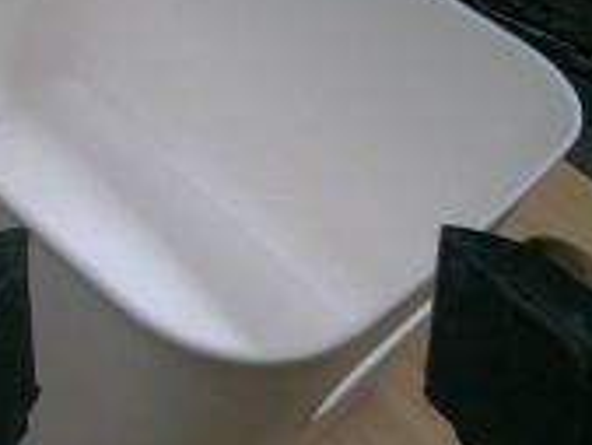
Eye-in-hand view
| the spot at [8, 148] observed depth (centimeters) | 36.5 |
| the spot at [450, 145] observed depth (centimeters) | 29.7 |
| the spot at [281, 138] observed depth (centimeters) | 35.2 |
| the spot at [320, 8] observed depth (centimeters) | 31.1 |
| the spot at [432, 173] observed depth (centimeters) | 30.7 |
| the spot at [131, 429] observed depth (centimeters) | 17.8 |
